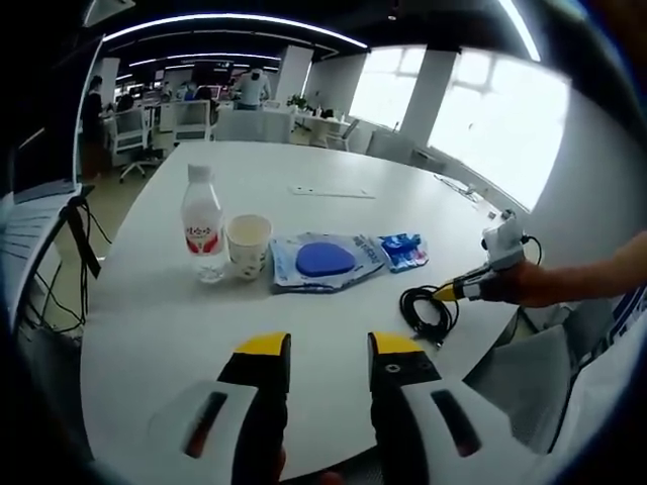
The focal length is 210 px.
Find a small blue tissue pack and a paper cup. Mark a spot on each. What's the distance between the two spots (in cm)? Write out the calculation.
Small blue tissue pack: pixel (405, 250), depth ≈ 45.8 cm
Paper cup: pixel (248, 231), depth ≈ 29.4 cm
Offset across the image ≈ 29.1 cm
Depth offset = 45.8 - 29.4 = 16.4 cm
Total distance = √(offset across the image² + depth offset²) = √(29.1² + 16.4²) = 33.4 cm
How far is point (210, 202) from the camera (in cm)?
21.5
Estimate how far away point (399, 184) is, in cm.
94.5
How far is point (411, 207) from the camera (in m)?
0.740
